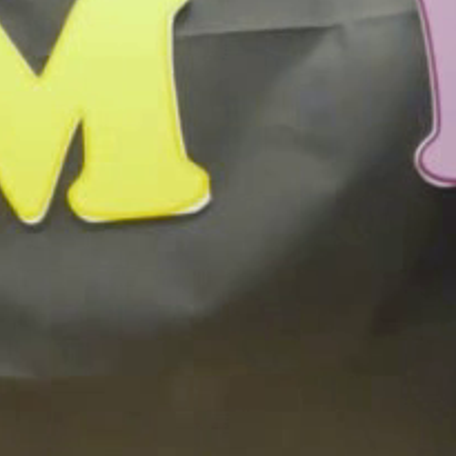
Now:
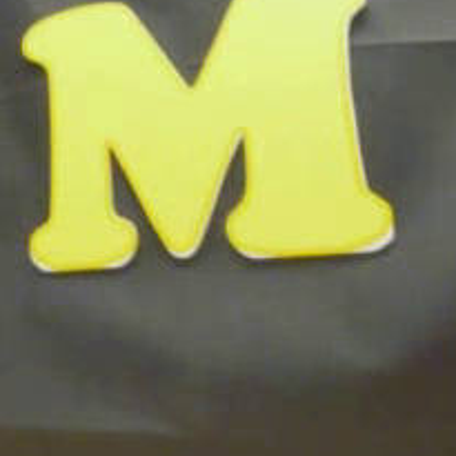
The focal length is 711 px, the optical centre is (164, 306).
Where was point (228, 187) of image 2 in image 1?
[69, 163]
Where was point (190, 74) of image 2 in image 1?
[38, 66]
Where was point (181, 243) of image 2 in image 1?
[30, 212]
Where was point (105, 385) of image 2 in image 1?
out of view
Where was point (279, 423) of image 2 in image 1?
[117, 367]
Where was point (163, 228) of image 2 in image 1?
[15, 199]
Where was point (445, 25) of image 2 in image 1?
[262, 15]
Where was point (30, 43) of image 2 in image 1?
out of view
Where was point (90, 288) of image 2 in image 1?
out of view
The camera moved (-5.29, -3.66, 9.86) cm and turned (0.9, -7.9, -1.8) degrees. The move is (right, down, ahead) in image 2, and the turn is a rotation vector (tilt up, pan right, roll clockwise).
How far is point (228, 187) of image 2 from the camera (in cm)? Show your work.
In image 1: (69, 163)
Lens distortion: too large to triangulate
Depth ≈ 64.8 cm
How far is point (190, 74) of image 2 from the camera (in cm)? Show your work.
In image 1: (38, 66)
Lens distortion: too large to triangulate
Depth ≈ 66.9 cm
